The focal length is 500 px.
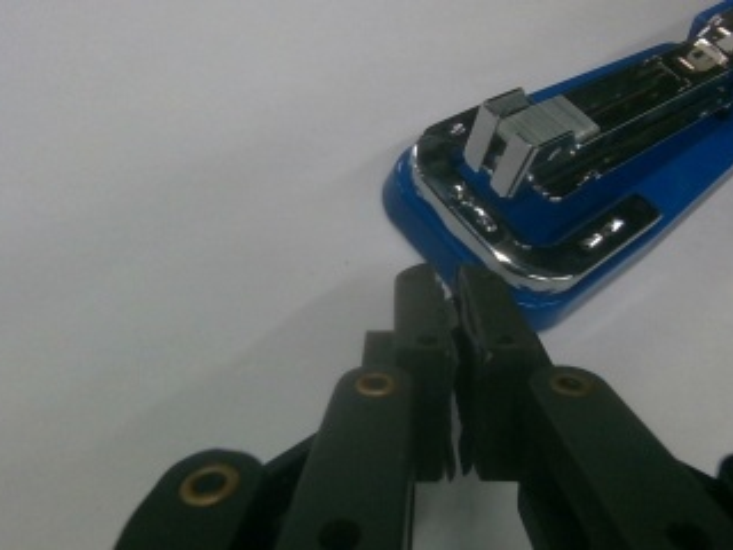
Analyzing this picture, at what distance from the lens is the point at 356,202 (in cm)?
12.9

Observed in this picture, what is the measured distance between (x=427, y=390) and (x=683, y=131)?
0.392 ft

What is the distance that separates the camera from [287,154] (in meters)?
0.135

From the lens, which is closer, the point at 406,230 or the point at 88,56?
the point at 406,230

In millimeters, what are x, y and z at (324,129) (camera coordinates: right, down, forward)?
(-12, -41, 142)

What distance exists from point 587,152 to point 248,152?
0.278 ft

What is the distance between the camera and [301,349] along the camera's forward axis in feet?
0.351

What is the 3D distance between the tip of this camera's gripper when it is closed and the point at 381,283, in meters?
0.015

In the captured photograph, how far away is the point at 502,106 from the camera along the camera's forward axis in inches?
3.75

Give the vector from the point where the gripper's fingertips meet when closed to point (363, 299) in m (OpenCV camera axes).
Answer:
(-0.017, -0.002, 0.002)

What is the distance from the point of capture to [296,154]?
13.6 cm

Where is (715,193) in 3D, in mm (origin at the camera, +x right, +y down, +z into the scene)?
(109, -25, 148)

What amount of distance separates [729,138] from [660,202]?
0.143 feet

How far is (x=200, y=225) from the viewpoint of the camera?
4.74 inches

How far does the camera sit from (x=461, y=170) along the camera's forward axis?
0.116 metres

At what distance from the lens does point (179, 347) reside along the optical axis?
0.343ft

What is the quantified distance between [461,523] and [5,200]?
0.400 feet

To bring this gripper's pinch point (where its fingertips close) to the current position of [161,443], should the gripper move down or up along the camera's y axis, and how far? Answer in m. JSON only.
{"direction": "down", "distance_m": 0.024}

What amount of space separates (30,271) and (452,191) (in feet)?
0.305

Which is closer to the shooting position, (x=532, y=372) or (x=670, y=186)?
(x=532, y=372)

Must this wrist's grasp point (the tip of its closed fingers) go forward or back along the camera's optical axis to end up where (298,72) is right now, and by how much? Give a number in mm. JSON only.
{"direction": "forward", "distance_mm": 41}

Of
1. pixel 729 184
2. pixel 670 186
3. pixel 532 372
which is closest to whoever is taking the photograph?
pixel 532 372

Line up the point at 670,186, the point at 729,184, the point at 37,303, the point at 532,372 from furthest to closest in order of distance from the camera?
the point at 729,184 > the point at 670,186 > the point at 37,303 > the point at 532,372

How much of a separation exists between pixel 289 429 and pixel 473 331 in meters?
0.044

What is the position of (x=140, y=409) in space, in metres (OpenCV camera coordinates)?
(-0.043, 0.026, 0.097)

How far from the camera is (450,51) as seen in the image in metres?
0.168

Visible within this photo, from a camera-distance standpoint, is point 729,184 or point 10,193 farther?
point 729,184
